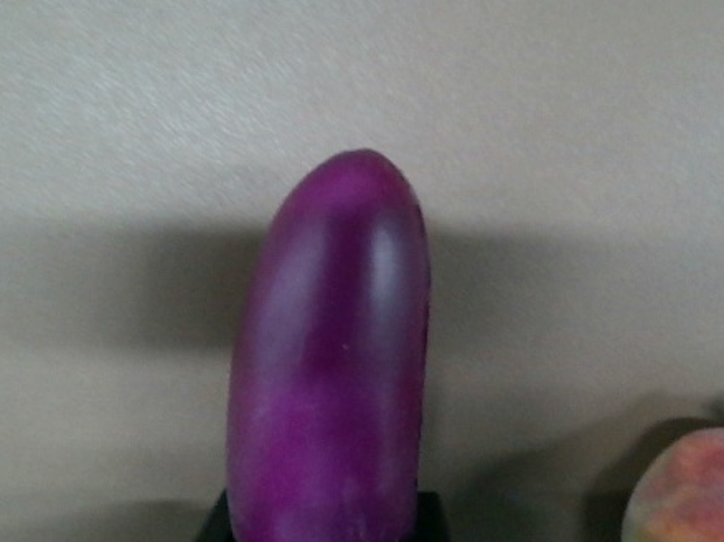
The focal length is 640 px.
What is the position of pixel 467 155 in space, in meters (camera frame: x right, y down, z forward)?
(0.025, -0.028, 0.154)

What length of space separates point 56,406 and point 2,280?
0.032m

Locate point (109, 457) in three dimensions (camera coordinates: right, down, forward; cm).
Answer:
(-6.1, 4.5, 15.3)

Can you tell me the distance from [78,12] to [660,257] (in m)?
0.151

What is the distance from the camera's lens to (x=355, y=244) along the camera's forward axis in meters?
0.112

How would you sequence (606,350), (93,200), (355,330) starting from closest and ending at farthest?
1. (355,330)
2. (93,200)
3. (606,350)

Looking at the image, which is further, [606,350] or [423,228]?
[606,350]

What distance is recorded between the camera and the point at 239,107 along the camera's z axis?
14.6 cm

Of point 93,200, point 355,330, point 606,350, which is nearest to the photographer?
point 355,330

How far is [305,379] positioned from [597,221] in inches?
3.54

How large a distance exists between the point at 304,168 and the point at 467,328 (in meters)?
0.056

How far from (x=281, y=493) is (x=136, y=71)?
0.314ft

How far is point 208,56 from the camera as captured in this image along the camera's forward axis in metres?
0.144

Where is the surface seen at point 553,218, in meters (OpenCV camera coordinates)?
(0.047, -0.013, 0.158)

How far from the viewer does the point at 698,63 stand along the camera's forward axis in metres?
0.159

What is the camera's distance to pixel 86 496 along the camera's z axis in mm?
154

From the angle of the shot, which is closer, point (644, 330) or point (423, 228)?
point (423, 228)

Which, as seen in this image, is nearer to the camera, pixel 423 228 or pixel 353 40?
pixel 423 228

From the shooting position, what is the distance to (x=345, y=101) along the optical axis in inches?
5.86

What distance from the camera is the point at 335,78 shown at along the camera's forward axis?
0.485 ft

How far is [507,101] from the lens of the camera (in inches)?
6.04

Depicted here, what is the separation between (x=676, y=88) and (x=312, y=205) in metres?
0.104

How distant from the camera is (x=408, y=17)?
0.148 m
